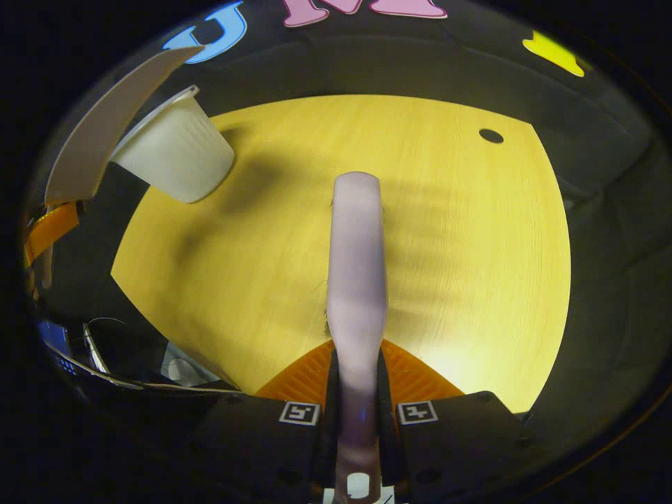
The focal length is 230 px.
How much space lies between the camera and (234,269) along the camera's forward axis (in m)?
0.326

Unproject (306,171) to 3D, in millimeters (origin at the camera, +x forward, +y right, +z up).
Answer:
(365, -53, 158)

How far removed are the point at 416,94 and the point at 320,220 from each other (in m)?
0.436

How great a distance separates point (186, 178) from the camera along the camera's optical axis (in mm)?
337

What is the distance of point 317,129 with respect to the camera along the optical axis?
1.337 feet

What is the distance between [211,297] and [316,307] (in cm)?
18.3

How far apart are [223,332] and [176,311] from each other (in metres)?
0.129

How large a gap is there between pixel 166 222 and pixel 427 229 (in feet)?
1.794

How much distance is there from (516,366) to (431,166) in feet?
1.195

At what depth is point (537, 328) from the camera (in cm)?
19.3

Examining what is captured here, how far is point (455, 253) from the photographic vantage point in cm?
26.0

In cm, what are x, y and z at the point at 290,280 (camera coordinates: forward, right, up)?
(30.0, -6.3, -4.4)

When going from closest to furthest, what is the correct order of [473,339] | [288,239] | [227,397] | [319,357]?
1. [227,397]
2. [319,357]
3. [473,339]
4. [288,239]

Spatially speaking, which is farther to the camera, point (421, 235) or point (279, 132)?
point (279, 132)

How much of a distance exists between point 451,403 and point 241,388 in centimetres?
32.0

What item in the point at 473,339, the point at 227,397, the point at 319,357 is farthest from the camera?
the point at 473,339

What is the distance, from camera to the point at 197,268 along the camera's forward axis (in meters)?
0.346

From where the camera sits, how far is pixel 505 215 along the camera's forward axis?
0.847ft

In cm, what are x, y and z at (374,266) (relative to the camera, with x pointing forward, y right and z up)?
(12.5, 2.2, -0.9)

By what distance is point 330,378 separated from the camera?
0.095m

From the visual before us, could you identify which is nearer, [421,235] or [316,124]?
[421,235]

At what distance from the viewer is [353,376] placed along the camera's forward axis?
0.101 m
